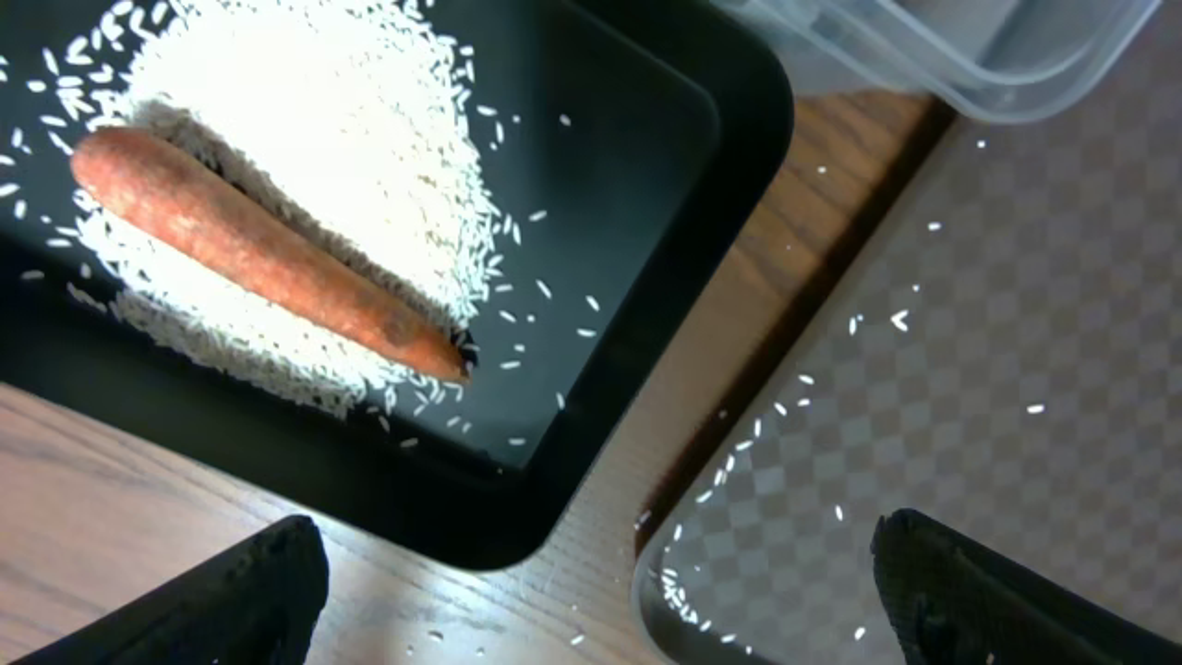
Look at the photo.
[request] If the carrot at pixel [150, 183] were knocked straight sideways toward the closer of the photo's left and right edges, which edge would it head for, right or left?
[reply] Left.
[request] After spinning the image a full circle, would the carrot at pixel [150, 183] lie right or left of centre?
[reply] Left.
